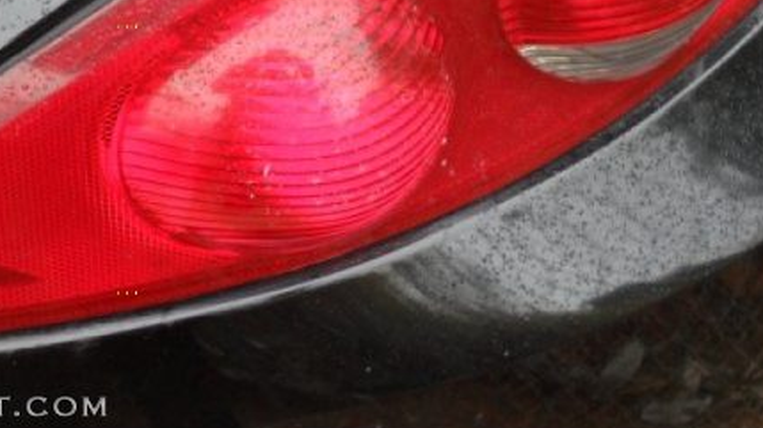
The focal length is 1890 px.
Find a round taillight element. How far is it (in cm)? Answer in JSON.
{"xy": [289, 119], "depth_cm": 70.7}
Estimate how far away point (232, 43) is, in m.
0.705
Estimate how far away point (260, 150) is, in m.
0.708
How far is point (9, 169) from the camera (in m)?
0.708
